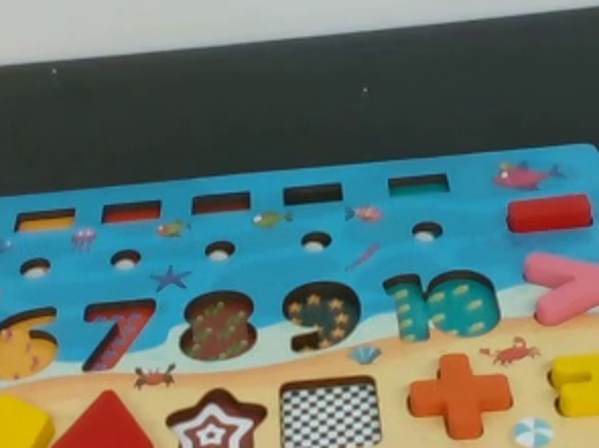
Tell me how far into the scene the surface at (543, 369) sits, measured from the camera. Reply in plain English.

18.4 in from the camera.

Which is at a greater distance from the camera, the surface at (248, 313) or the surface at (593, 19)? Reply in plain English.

The more distant is the surface at (593, 19).

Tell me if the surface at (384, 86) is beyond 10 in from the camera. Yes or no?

Yes

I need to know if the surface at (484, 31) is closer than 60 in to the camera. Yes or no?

Yes

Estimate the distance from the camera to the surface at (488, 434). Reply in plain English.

Depth: 17.5 in.

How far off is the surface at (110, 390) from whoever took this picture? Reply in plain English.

It's roughly 18.6 in from the lens.

